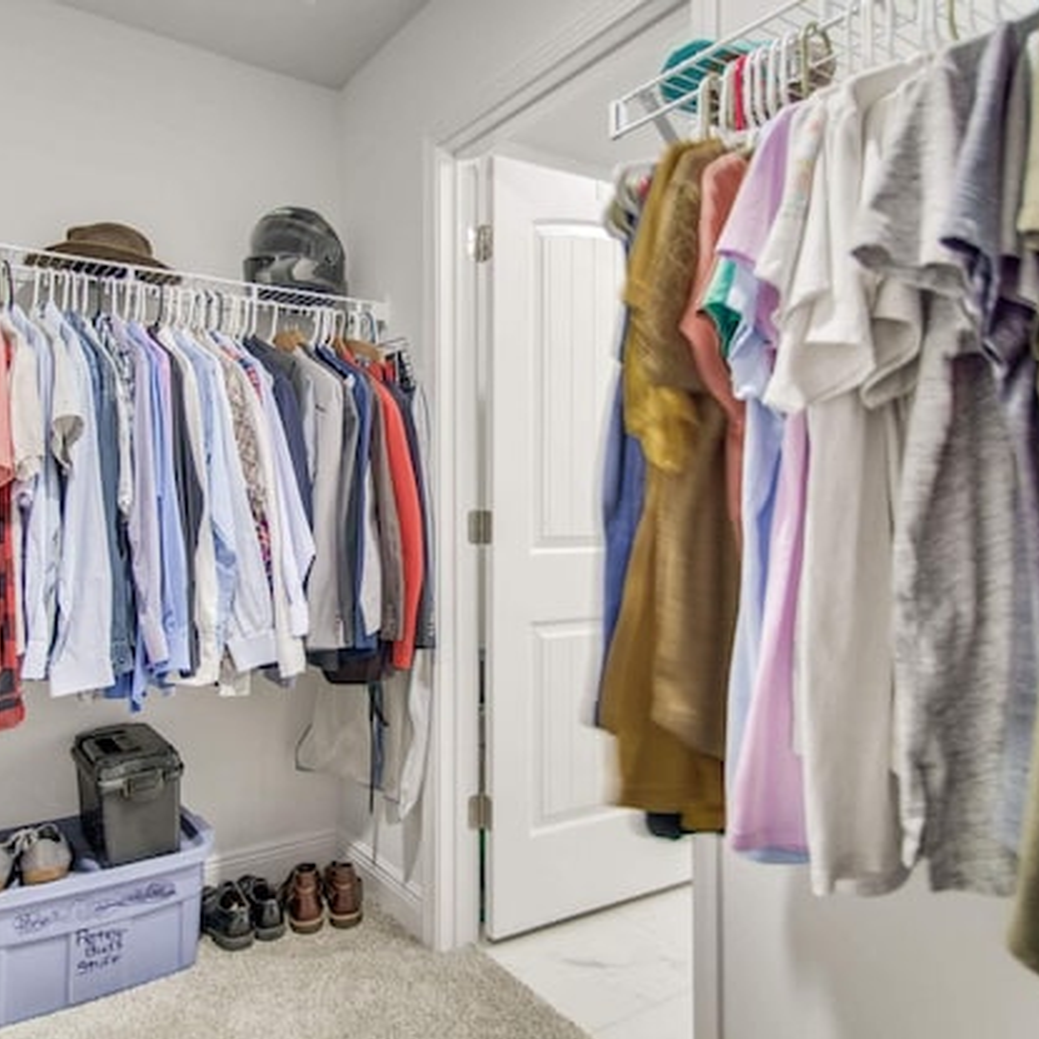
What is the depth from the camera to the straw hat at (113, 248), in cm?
205.5
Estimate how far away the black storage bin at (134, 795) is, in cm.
205.3
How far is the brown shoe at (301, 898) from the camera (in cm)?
232.4
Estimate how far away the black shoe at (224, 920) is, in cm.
223.8
